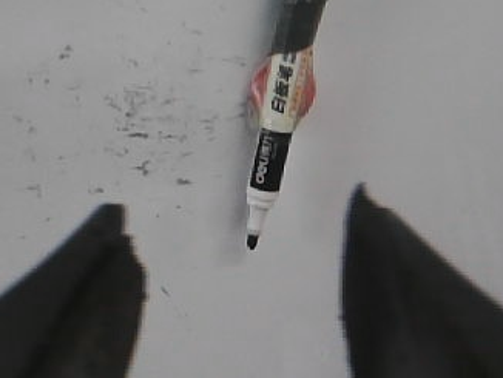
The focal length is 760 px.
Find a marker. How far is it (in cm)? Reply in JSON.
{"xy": [283, 87], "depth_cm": 32.4}
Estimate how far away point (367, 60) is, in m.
0.350
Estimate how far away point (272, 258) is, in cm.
36.6
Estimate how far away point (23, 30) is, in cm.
33.6
